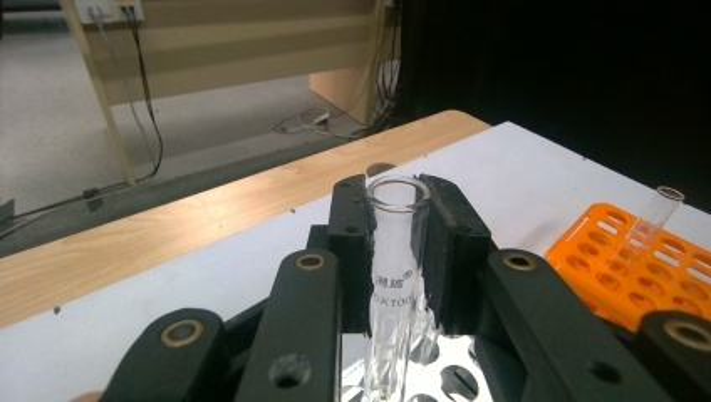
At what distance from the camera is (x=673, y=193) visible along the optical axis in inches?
9.50

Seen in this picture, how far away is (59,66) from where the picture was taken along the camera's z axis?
7.709 ft

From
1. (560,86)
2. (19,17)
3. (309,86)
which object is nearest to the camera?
(560,86)

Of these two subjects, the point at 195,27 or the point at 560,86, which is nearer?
the point at 560,86

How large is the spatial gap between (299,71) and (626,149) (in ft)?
4.14

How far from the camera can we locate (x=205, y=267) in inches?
11.95

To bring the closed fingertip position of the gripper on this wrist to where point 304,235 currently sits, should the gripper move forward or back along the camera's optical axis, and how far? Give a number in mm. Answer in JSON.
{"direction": "forward", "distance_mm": 231}

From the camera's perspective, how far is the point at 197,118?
189.7cm

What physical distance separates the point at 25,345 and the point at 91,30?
122.7 centimetres

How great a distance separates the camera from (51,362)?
0.23 meters

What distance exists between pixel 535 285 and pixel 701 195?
1161mm

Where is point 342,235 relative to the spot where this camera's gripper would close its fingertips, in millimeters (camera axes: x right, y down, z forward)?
(-12, 6, -32)

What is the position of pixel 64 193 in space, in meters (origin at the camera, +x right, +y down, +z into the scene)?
(-1.118, -0.030, 1.389)

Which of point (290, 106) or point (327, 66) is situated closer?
point (327, 66)

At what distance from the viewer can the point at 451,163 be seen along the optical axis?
0.46m

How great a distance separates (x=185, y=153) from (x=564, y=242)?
1647 mm

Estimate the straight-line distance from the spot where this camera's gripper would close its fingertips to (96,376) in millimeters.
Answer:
236

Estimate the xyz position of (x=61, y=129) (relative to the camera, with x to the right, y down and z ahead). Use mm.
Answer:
(-1418, -345, 1741)

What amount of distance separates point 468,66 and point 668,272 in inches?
47.47

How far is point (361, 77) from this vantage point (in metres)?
1.84

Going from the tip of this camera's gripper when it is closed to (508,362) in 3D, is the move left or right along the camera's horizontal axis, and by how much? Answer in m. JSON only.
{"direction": "right", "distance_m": 0.020}

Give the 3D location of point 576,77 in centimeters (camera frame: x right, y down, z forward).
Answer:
(63.9, -35.7, 104.4)

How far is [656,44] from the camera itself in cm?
87.3

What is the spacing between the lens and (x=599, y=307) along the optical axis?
0.26 meters

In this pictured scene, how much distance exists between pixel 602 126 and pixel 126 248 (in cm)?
117.0

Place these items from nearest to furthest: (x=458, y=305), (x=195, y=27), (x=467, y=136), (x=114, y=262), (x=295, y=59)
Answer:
(x=458, y=305), (x=114, y=262), (x=467, y=136), (x=195, y=27), (x=295, y=59)

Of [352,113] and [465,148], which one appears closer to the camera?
[465,148]
